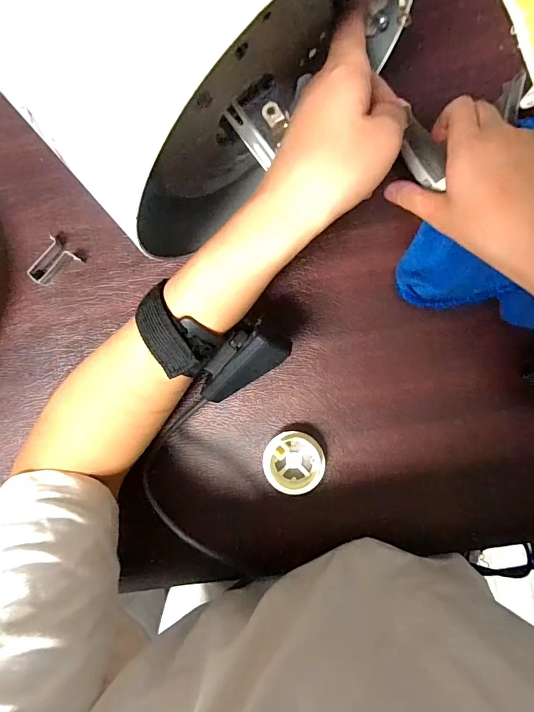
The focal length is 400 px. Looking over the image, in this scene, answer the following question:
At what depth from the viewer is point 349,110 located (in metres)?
0.20

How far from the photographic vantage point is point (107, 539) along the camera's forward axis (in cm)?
25.7

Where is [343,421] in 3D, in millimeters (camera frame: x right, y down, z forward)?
(63, 54, 335)

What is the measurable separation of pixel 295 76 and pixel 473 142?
0.12 metres

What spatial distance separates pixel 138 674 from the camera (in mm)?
217

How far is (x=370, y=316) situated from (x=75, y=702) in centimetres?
30.1

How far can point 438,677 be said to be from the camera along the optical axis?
19.5 centimetres

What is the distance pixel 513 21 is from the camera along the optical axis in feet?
1.14

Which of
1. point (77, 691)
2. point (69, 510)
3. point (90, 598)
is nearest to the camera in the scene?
point (77, 691)

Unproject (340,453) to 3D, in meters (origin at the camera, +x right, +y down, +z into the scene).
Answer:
(0.061, 0.081, 0.333)

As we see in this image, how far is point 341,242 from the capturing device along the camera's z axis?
34.7 centimetres

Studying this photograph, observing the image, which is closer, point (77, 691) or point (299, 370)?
point (77, 691)

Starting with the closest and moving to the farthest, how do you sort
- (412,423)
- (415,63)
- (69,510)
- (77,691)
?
1. (77,691)
2. (69,510)
3. (412,423)
4. (415,63)

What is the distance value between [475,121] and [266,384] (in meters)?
0.24

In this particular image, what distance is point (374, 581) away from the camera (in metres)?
0.26

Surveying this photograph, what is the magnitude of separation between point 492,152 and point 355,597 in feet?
0.96

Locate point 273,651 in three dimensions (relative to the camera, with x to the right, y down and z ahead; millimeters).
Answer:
(3, 150, 204)

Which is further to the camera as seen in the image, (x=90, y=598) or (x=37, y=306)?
(x=37, y=306)

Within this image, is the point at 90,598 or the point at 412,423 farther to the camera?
the point at 412,423

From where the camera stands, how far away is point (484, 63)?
1.169ft

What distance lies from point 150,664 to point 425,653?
5.88 inches

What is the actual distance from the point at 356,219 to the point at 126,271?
0.20m

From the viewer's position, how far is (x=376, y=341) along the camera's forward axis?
0.34 meters
